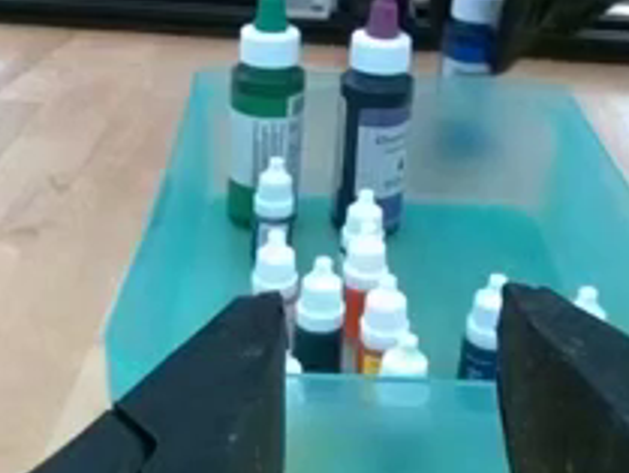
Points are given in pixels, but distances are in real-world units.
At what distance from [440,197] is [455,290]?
0.090 m

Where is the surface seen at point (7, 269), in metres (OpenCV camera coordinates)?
(-0.138, 0.014, 0.439)

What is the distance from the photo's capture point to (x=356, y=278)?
387mm

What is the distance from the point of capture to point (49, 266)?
17.47 inches

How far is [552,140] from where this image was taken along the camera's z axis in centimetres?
49.3

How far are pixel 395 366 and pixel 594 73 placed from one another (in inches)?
18.08

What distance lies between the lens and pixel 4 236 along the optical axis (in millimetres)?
466

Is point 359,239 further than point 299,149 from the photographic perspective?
No

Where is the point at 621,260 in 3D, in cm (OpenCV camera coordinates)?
(12.0, 0.9, 38.7)

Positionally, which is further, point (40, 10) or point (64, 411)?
point (40, 10)

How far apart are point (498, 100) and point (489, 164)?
0.036 meters

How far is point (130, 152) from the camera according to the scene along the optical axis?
0.557 metres

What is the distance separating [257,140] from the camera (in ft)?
1.495

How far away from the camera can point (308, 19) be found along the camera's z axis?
0.745 m

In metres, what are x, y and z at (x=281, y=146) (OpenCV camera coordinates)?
(-0.016, -0.043, 0.456)

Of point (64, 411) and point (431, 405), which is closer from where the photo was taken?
point (431, 405)

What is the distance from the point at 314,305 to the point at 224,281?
0.091 m

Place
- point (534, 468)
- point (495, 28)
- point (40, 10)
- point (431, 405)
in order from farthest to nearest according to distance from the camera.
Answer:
point (40, 10), point (495, 28), point (431, 405), point (534, 468)

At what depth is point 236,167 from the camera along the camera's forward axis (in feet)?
1.550

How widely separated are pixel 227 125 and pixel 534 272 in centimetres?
16.8

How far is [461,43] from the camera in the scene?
53.8 centimetres

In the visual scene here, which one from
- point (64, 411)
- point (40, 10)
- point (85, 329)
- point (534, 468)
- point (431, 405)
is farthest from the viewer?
point (40, 10)

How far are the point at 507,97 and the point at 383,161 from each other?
0.083 metres
